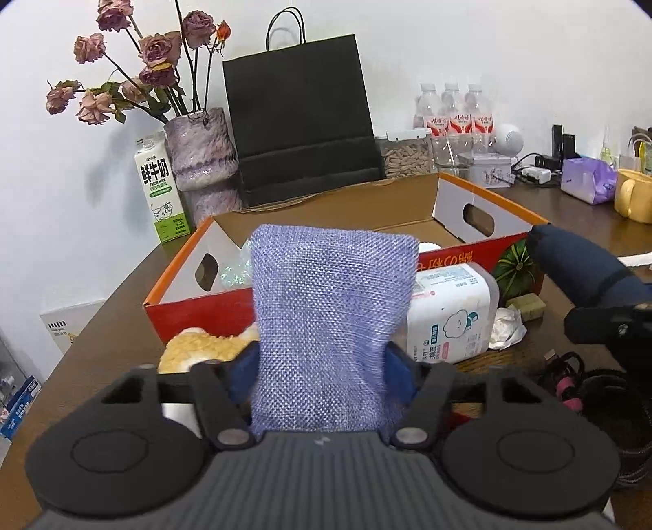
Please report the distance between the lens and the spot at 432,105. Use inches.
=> About 22.0 inches.
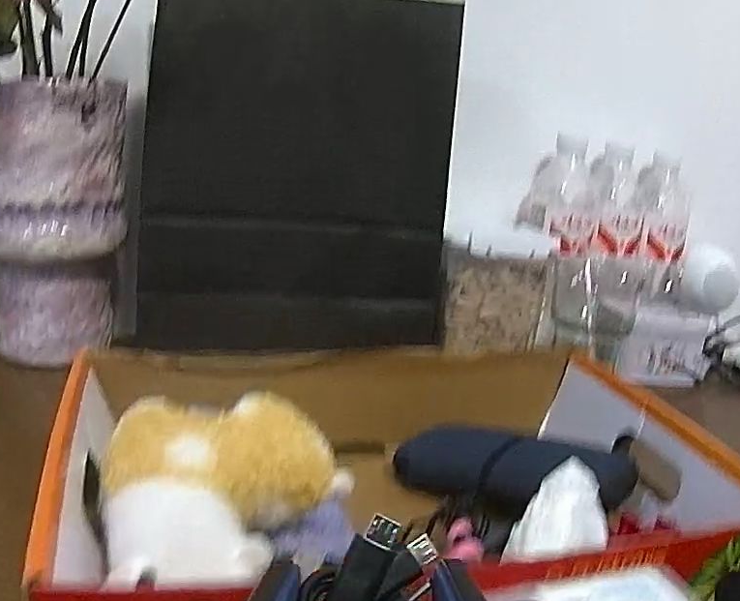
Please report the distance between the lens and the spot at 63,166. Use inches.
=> About 21.1 inches.
